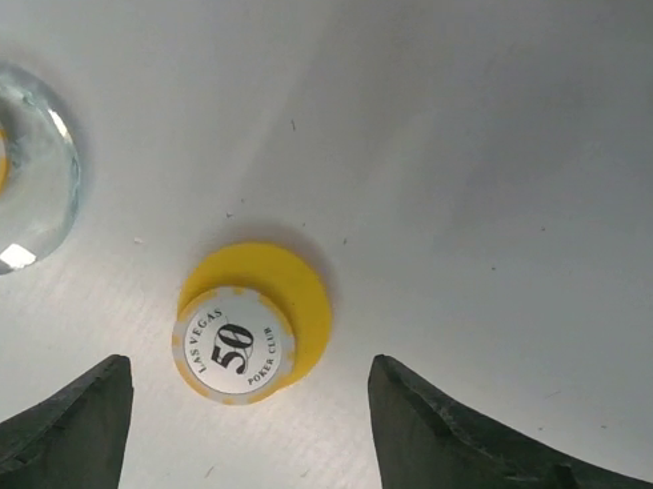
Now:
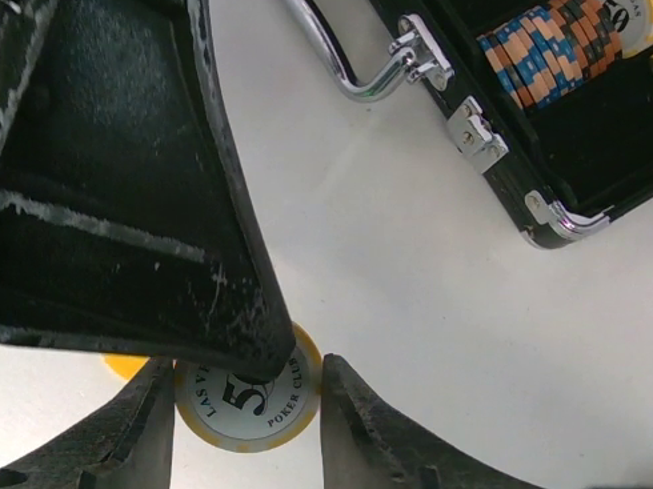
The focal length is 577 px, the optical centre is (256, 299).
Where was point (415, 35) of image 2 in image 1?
out of view
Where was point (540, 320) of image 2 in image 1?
out of view
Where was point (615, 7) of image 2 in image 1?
out of view
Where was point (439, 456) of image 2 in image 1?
on the gripper
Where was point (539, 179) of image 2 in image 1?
out of view
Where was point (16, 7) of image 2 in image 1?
moved
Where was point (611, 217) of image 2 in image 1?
out of view
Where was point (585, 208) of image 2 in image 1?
out of view
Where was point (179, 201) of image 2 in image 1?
moved
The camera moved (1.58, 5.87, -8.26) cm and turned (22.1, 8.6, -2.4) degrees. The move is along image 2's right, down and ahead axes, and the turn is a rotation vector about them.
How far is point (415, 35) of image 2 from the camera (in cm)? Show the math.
Match in image 1: out of view, so can't triangulate
Depth by eye: about 23.9 cm
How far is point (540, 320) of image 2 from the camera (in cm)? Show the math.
Match in image 1: out of view, so can't triangulate
Depth by eye: about 26.2 cm
